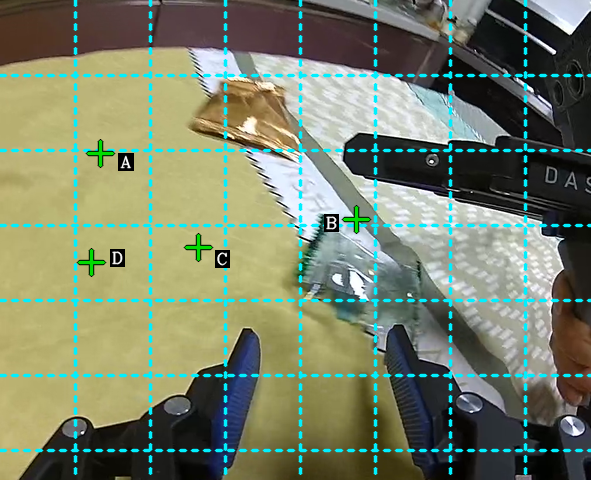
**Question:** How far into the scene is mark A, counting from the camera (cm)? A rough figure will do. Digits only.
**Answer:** 20

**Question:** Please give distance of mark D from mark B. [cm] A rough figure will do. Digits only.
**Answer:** 17

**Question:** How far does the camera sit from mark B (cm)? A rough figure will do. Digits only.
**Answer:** 24

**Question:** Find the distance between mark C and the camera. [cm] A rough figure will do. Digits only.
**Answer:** 18

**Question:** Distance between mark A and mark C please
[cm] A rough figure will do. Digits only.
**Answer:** 10

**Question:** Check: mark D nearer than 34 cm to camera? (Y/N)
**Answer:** Y

